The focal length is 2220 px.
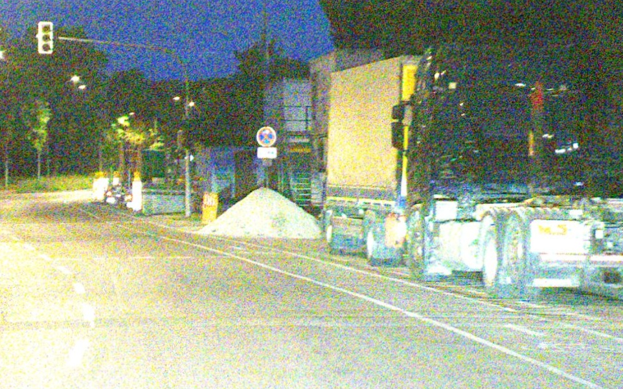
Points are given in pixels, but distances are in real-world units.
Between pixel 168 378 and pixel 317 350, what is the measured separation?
10.6ft

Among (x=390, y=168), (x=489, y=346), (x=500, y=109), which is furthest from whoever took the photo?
(x=390, y=168)

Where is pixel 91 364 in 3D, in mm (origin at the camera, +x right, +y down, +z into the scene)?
(-1914, 1476, 19398)

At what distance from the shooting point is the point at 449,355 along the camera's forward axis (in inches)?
808

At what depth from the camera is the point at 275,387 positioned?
17093 mm

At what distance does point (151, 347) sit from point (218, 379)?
3.43 metres

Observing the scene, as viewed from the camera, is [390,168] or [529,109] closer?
[529,109]

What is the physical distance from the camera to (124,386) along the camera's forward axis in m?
17.2

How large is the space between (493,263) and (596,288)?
11.4 ft

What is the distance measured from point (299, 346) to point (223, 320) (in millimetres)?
4659

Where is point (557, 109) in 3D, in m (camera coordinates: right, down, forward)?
(3.58, -1.24, 32.30)

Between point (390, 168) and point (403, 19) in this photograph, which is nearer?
point (390, 168)

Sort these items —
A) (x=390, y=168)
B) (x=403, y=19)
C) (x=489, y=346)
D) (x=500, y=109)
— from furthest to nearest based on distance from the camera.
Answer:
1. (x=403, y=19)
2. (x=390, y=168)
3. (x=500, y=109)
4. (x=489, y=346)

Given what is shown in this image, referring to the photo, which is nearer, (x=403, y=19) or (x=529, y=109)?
(x=529, y=109)

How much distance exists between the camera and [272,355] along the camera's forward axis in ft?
66.1

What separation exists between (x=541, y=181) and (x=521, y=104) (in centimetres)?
124

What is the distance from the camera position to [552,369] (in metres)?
19.1

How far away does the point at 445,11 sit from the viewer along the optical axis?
65211mm

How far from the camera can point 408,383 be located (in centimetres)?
1742

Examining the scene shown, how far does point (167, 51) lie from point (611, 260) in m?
48.6

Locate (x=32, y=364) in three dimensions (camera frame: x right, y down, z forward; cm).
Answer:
(-245, 149, 1954)

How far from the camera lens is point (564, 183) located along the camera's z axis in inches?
1345

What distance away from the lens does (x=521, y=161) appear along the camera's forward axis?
3409 cm
